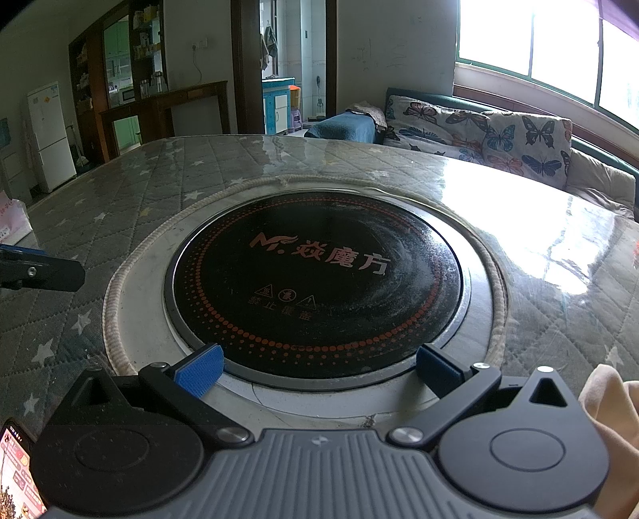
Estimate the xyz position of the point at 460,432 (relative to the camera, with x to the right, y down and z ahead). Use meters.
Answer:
(0.031, 0.034, 0.054)

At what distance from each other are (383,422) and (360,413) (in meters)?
0.012

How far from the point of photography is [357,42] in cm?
148.0

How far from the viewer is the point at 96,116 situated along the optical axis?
9.569 feet

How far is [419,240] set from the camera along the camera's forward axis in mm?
247

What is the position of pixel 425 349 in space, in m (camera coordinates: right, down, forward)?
(0.053, 0.037, 0.139)

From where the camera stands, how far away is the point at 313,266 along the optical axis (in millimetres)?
219

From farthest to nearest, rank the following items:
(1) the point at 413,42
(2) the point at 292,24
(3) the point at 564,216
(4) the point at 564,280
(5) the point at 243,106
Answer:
1. (2) the point at 292,24
2. (5) the point at 243,106
3. (1) the point at 413,42
4. (3) the point at 564,216
5. (4) the point at 564,280

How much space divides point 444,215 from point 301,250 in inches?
6.08

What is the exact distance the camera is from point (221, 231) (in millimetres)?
263

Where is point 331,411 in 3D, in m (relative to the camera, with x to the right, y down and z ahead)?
(0.006, 0.064, 0.130)

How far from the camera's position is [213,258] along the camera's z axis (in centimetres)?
22.9

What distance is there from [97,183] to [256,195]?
358mm

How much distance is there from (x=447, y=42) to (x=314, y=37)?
298.0cm

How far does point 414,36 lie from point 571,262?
1.879 metres

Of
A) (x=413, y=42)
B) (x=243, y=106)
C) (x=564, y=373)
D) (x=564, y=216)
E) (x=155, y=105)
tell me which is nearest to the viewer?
(x=564, y=373)

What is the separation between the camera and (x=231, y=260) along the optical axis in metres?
0.228

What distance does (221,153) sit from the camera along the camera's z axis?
0.457 metres

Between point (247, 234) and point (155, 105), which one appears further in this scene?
point (155, 105)

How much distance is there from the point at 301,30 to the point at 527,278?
4.469 m

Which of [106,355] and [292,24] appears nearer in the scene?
[106,355]

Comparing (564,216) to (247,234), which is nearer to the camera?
(247,234)

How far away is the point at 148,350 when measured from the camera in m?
0.155
